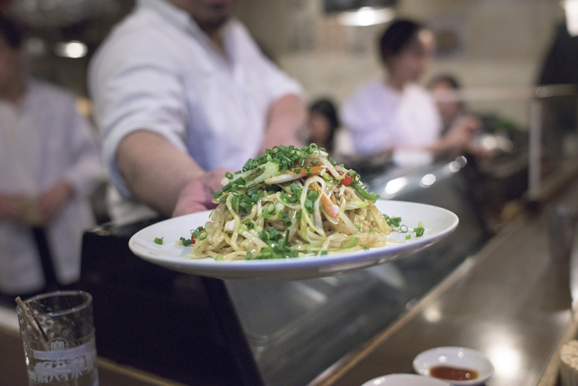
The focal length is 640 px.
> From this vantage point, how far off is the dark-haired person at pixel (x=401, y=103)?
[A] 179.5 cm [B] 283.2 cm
B
